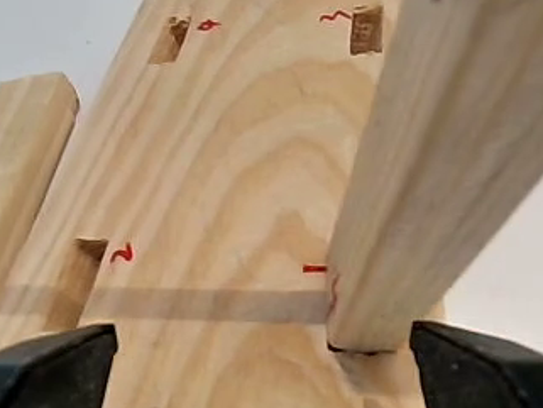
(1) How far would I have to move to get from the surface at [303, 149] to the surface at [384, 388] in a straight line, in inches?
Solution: Roughly 3.8 in in a straight line.
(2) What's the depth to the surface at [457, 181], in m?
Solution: I'd say 0.069 m.
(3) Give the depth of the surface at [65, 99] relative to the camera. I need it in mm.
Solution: The camera is 249 mm from the surface at [65, 99].
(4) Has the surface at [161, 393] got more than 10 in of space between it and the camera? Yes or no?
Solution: no
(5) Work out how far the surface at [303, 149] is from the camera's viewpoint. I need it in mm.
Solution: 195 mm or so.
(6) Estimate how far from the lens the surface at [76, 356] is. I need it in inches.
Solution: It's roughly 3.3 in from the lens.
